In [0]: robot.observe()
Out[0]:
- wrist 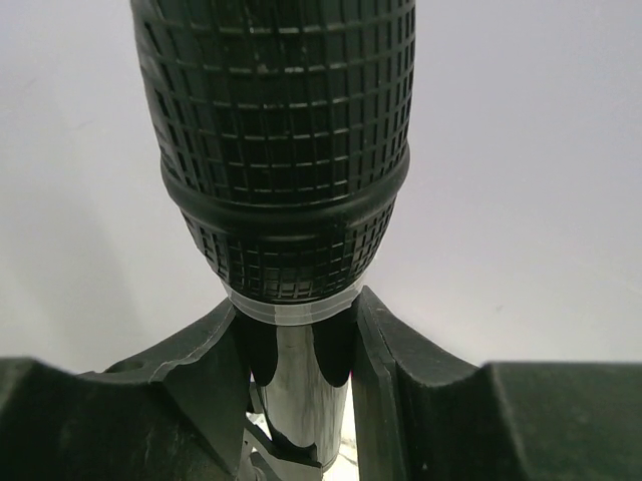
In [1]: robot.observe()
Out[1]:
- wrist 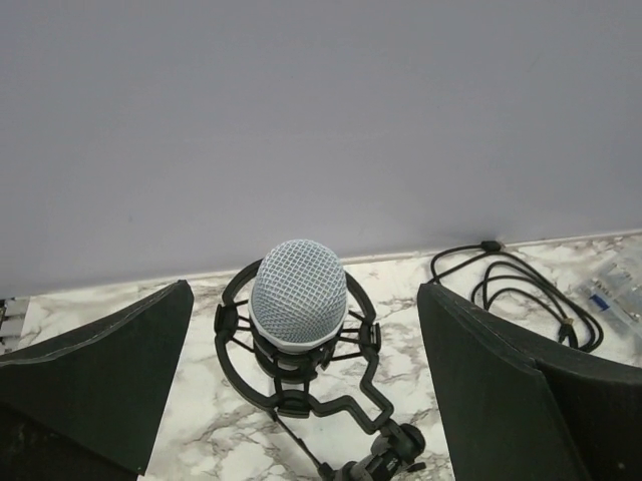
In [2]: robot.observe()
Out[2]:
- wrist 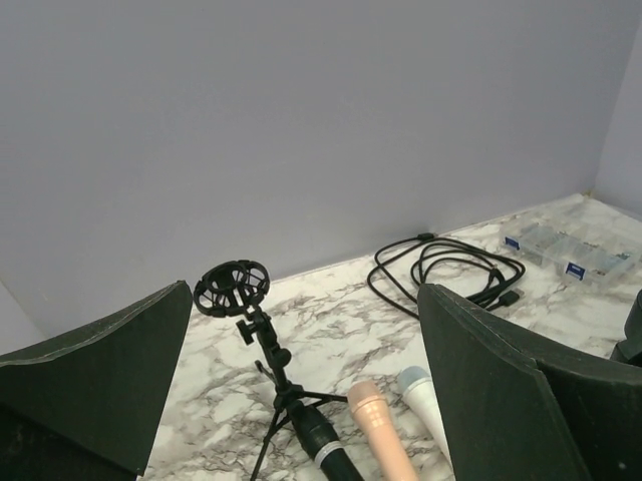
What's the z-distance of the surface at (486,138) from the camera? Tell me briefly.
75.7 cm, roughly.
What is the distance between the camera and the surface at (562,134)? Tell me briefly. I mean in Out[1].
Roughly 49.3 cm from the viewpoint.
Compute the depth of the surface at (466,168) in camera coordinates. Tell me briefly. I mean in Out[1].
Approximately 51.2 cm.
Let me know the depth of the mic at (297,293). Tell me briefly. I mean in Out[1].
Roughly 16.6 cm from the viewpoint.
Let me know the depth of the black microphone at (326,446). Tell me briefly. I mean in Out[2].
45.1 cm.
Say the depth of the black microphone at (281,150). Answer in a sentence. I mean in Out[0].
The black microphone at (281,150) sits about 6.3 cm away.
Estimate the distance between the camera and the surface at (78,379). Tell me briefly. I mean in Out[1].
8.0 cm, roughly.
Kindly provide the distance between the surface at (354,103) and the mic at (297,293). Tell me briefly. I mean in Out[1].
Around 28.5 cm.
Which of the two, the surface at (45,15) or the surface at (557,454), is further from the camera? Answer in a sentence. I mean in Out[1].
It's the surface at (45,15).
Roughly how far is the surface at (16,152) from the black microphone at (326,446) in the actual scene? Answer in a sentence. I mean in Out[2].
My estimate is 58.2 cm.
